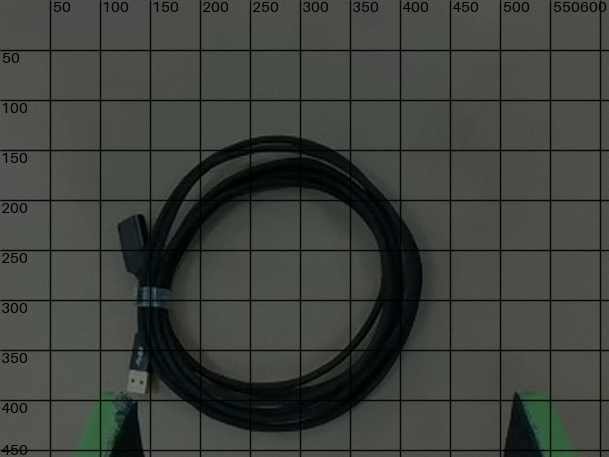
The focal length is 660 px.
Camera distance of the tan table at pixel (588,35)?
Measured from the camera, the tan table at pixel (588,35) is 0.365 m away.
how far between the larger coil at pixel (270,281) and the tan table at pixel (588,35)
In the real scene, the larger coil at pixel (270,281) and the tan table at pixel (588,35) are separated by 0.241 m, point to point.
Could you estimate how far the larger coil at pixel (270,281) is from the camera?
From the lens, the larger coil at pixel (270,281) is about 0.359 m away.
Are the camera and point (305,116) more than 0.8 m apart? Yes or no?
No
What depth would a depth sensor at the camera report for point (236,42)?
From the lens, point (236,42) is about 0.396 m away.
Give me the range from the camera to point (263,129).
In camera coordinates, point (263,129) has a depth of 0.380 m.
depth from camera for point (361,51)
The photo places point (361,51) at a depth of 0.382 m.
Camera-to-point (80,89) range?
In camera coordinates, point (80,89) has a depth of 0.406 m.
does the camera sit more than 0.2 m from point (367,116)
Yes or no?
Yes
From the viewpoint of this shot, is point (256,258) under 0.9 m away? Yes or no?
Yes
